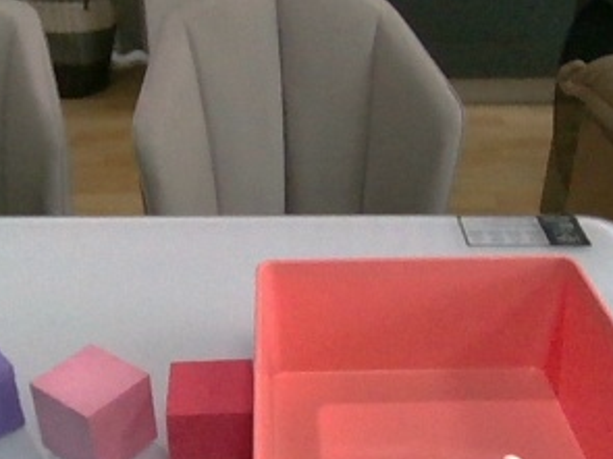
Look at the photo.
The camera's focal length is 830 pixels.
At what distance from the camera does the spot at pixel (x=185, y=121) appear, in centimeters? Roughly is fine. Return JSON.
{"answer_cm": 114}
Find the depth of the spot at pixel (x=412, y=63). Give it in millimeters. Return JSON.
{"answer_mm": 1173}
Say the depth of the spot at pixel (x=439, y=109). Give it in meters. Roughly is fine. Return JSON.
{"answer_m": 1.16}
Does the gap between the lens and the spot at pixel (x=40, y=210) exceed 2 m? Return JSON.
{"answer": false}
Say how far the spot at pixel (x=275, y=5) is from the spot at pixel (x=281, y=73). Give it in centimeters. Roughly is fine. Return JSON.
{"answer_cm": 9}
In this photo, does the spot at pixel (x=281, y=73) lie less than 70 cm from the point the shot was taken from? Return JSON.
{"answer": false}
